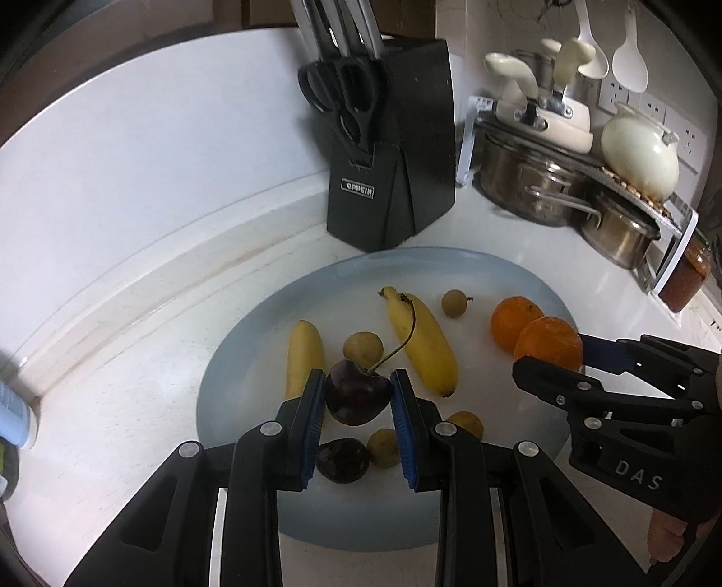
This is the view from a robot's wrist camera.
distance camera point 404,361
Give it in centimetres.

The camera is 19.5 centimetres from point 404,361.

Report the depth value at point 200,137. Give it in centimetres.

I'd say 19.0 centimetres.

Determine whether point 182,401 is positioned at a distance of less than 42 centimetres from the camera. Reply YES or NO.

YES

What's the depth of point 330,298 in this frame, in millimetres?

That's 233 millimetres.

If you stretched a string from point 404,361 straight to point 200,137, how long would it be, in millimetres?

That's roughly 265 millimetres.

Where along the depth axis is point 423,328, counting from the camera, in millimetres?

About 190 millimetres.

